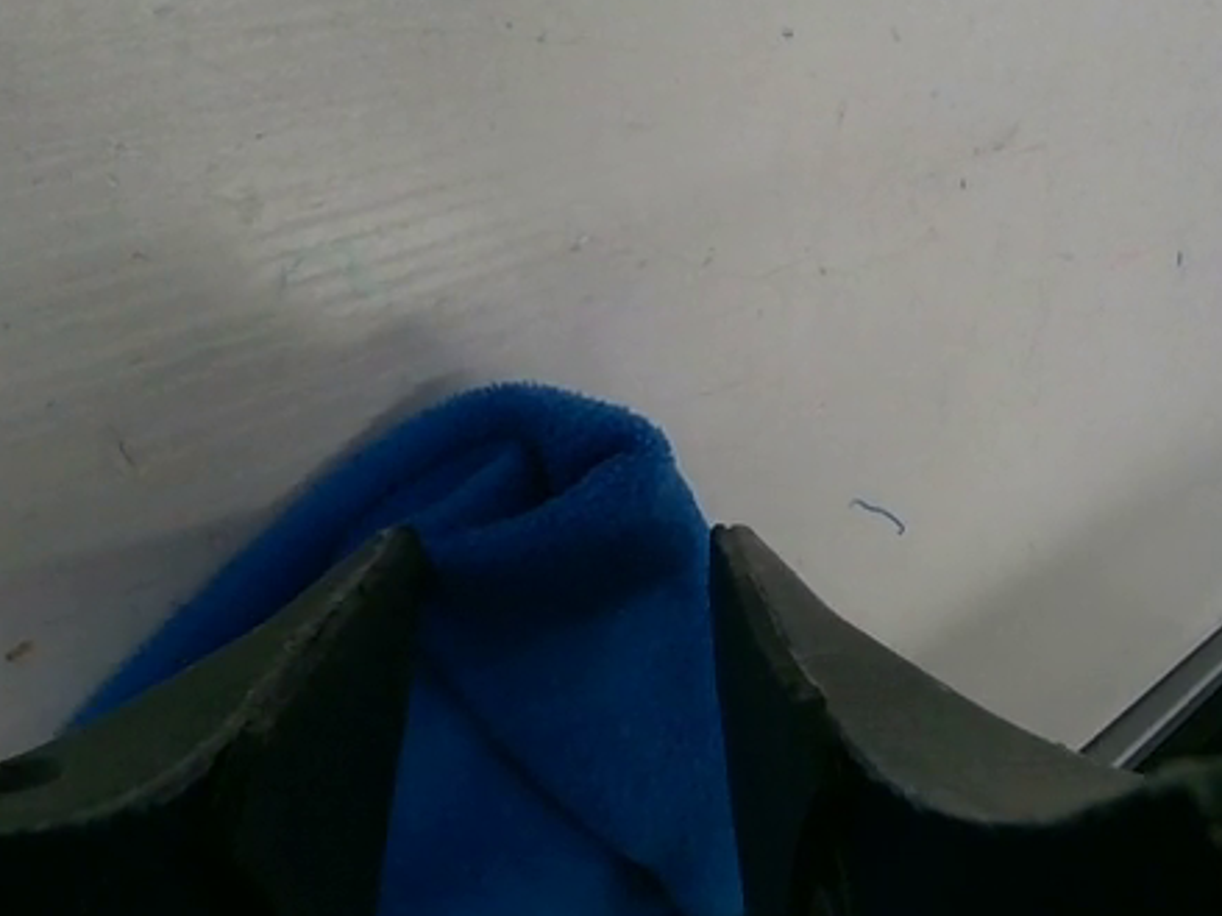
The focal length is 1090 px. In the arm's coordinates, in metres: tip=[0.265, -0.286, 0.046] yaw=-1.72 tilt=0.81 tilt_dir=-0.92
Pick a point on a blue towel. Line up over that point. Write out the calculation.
Blue towel: pixel (563, 822)
Spot straight below the gripper: (564, 536)
Gap right in the picture ≈ 0.008 m
Gap up in the picture ≈ -0.060 m
Picture right, in the arm's axes = (cos(yaw), sin(yaw)) = (cos(-1.72), sin(-1.72)) = (-0.149, -0.989)
Picture up, in the arm's axes = (-sin(yaw), cos(yaw)) = (0.989, -0.149)
Move = gap right × picture right + gap up × picture up = 0.008 × (-0.149, -0.989) + (-0.060) × (0.989, -0.149) = (-0.061, 0.001) m
Target = tip + move = (0.265, -0.286) + (-0.061, 0.001) = (0.204, -0.285) m
Distance to move = √((-0.061)² + 0.001²) = 0.061 m
Lined up before the move (within 0.02 m)? 0.061 ≥ 0.02, so no
